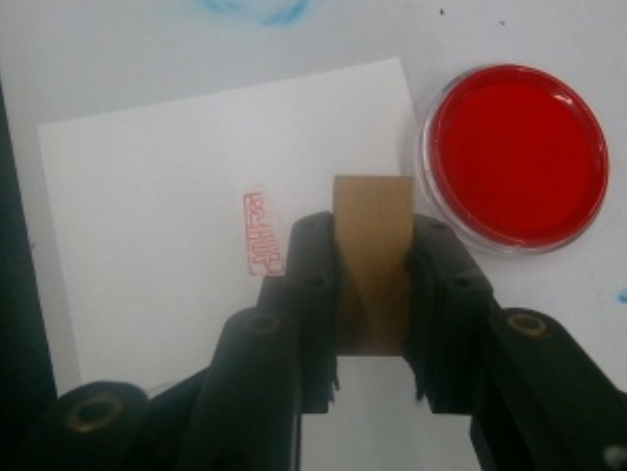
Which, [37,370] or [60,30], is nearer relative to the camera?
[37,370]

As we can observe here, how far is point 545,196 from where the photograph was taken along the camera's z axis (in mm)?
180

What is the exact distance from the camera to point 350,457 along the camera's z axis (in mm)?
167

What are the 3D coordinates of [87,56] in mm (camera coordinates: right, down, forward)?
(-89, -71, 185)

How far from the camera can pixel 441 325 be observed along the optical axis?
75 millimetres

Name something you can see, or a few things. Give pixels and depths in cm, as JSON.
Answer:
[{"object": "brown wooden stamp block", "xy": [371, 240], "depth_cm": 9.1}]

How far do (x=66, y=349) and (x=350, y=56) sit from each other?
0.521ft

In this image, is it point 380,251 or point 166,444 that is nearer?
point 166,444

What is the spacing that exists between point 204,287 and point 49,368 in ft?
0.194

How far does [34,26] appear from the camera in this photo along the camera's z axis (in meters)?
0.185

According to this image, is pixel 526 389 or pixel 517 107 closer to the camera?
pixel 526 389

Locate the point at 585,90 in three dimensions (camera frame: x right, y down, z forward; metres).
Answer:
(0.125, -0.066, 0.206)

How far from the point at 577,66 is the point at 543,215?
0.082 meters

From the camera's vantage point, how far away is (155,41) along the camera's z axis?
0.620 ft

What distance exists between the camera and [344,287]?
0.302 feet

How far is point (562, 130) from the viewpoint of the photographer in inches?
7.32

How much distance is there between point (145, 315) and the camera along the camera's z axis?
16.9 centimetres
